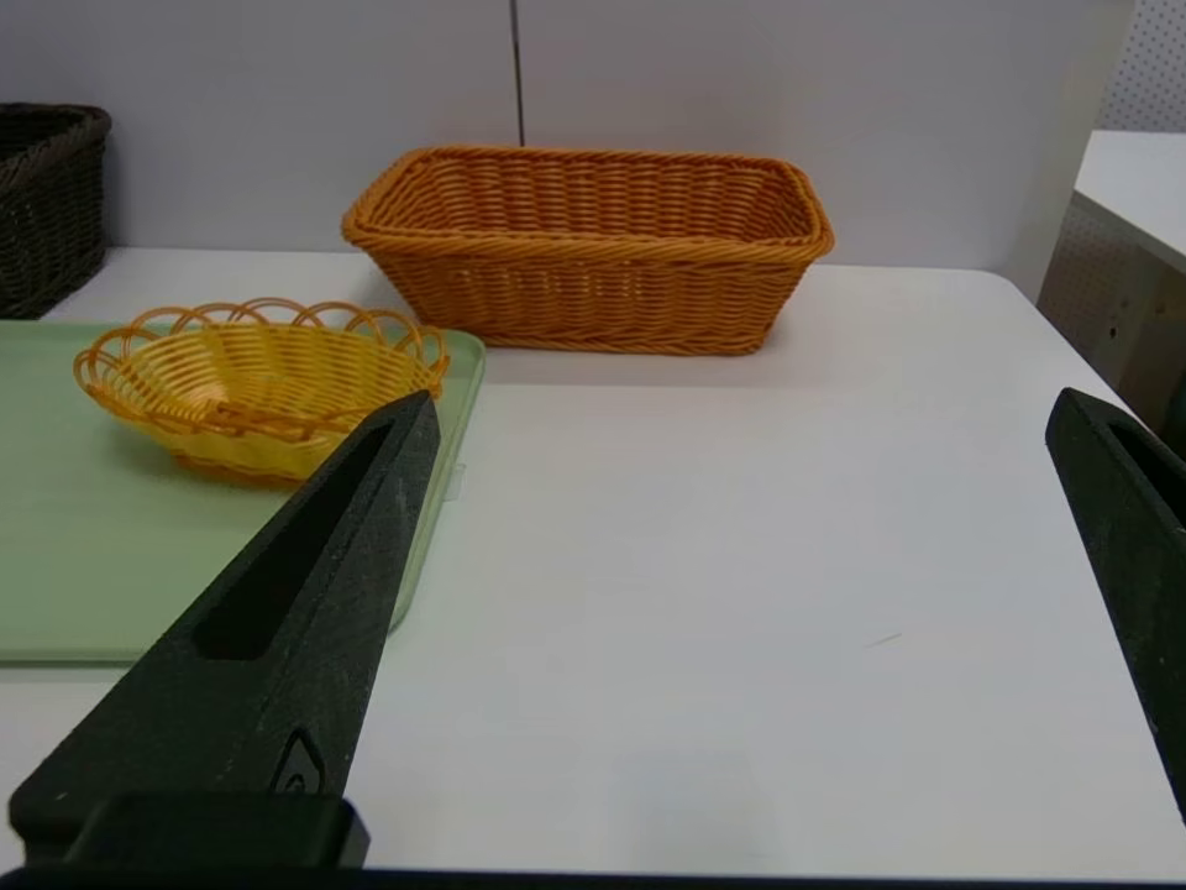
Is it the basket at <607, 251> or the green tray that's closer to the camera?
The green tray
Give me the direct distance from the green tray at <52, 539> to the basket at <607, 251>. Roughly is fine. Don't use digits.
Thirty centimetres
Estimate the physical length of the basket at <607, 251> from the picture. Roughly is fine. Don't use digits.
Twenty-six centimetres
